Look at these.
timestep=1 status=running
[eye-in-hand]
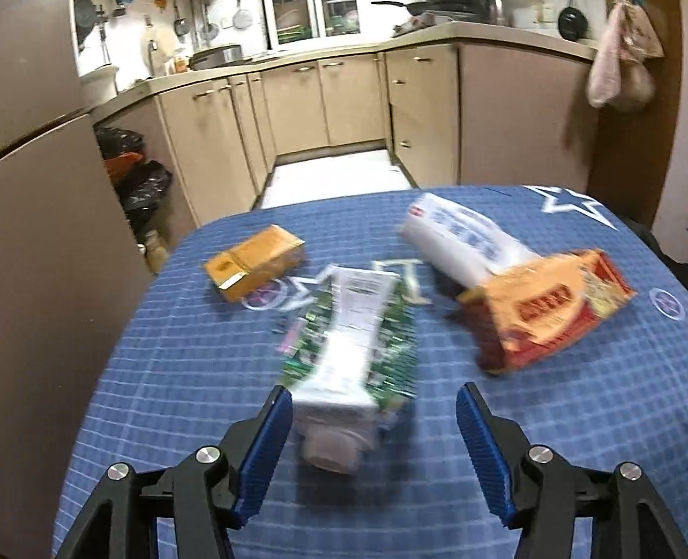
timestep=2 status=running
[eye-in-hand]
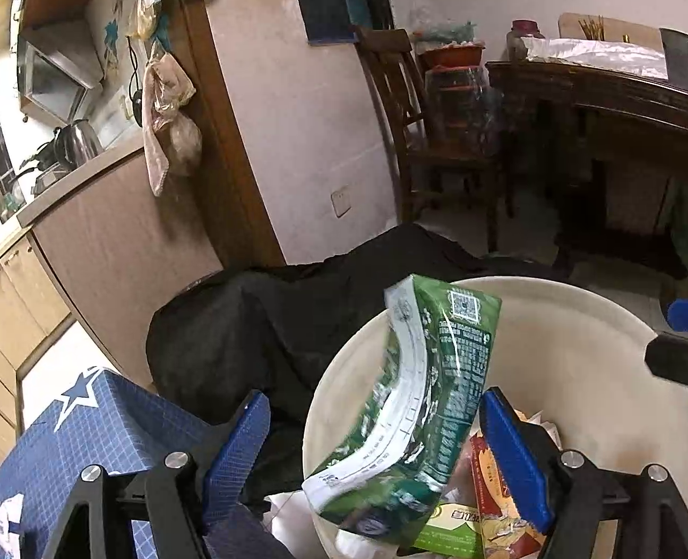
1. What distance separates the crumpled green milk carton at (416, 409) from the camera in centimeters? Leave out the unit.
9.8
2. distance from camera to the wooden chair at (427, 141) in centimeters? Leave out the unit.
132.0
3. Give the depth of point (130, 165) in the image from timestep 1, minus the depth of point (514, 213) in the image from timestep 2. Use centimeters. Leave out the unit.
-65.9
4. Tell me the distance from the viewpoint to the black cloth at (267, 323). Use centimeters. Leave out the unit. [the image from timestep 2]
70.4
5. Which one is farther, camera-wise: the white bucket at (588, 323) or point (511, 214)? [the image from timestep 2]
point (511, 214)
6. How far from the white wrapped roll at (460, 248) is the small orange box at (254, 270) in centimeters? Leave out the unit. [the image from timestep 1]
17.4
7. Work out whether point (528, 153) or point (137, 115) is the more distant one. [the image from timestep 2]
point (528, 153)
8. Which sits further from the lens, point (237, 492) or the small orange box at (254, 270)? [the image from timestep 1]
small orange box at (254, 270)
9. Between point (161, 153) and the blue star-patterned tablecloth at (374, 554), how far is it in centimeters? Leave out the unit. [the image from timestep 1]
99.3
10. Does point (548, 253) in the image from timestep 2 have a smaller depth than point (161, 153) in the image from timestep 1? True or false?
False.
